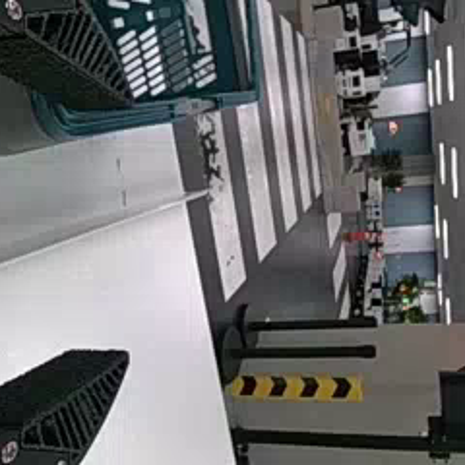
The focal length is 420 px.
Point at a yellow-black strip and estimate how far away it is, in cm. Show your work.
Pixel: (293, 388)
Edge pixels: (231, 389), (361, 389)
Apparent size = 361 - 231 = 130 px
True size ~ 77.6 cm
Distance = focal length * true size / apparent size = 420 * 77.6 / 130 = 250.7 cm
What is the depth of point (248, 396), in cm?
250.0
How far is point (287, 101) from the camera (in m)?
4.594
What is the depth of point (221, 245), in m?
2.584
